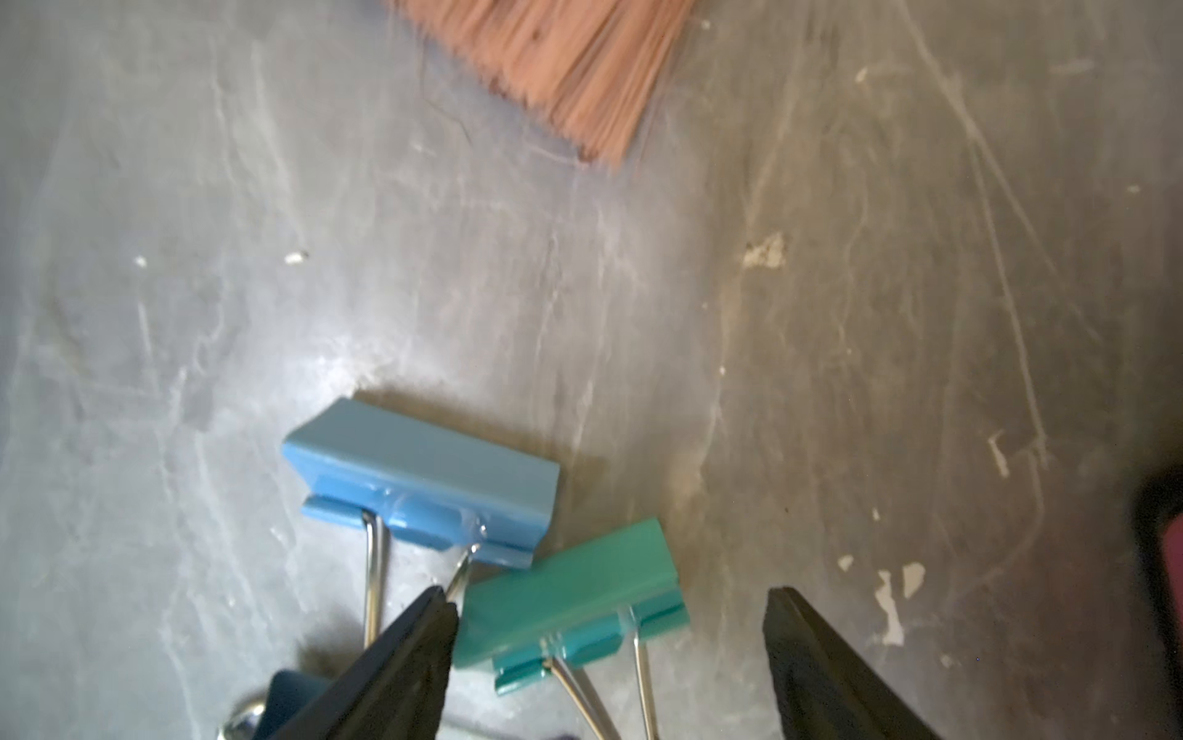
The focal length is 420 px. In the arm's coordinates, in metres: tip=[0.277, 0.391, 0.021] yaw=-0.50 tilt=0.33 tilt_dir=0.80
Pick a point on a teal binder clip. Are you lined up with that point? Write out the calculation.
Teal binder clip: at (570, 594)
Going straight down, the gripper lands at: (606, 609)
Offset right in the image ~ -0.008 m
Offset up in the image ~ 0.002 m
Image right, in the arm's axes = (cos(yaw), sin(yaw)) = (cos(-0.50), sin(-0.50)) = (0.878, -0.479)
Image up, in the arm's axes = (-sin(yaw), cos(yaw)) = (0.479, 0.878)
Move = offset right * image right + offset up * image up = -0.008 * (0.878, -0.479) + 0.002 * (0.479, 0.878) = (-0.006, 0.006) m
Goal = tip + move = (0.277, 0.391) + (-0.006, 0.006) = (0.271, 0.397) m
Distance to move = sqrt((-0.006)**2 + 0.006**2) = 0.008 m
Lined up (within 0.02 m)? 0.008 < 0.02, so yes
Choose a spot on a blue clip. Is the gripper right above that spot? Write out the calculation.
Blue clip: at (423, 475)
Going straight down, the gripper lands at: (606, 609)
Offset right in the image ~ -0.038 m
Offset up in the image ~ 0.032 m
Image right, in the arm's axes = (cos(yaw), sin(yaw)) = (cos(-0.50), sin(-0.50)) = (0.878, -0.479)
Image up, in the arm's axes = (-sin(yaw), cos(yaw)) = (0.479, 0.878)
Move = offset right * image right + offset up * image up = -0.038 * (0.878, -0.479) + 0.032 * (0.479, 0.878) = (-0.018, 0.046) m
Goal = tip + move = (0.277, 0.391) + (-0.018, 0.046) = (0.259, 0.437) m
Distance to move = sqrt((-0.018)**2 + 0.046**2) = 0.049 m
Lined up (within 0.02 m)? 0.049 >= 0.02, so no
